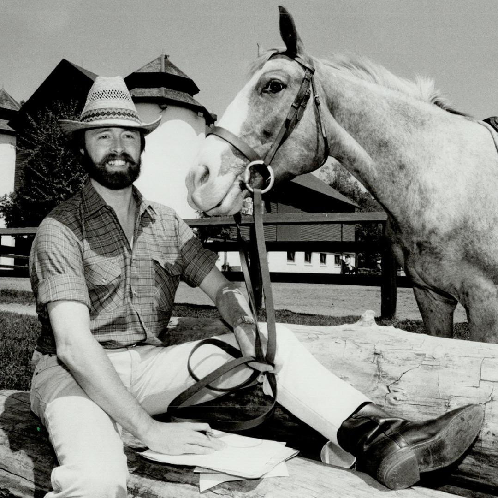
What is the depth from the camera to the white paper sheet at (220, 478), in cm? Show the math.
Edges: (198, 480), (286, 464)
Actual size parallel to the image plane ≈ 30.4 cm
Size in pixels = √((286 − 198)² + (480 − 464)²) = 89 px
Focal length ≈ 530 px
Depth = focal length × actual size ÷ size in pixels = 530 × 30.4 ÷ 89 = 181.0 cm
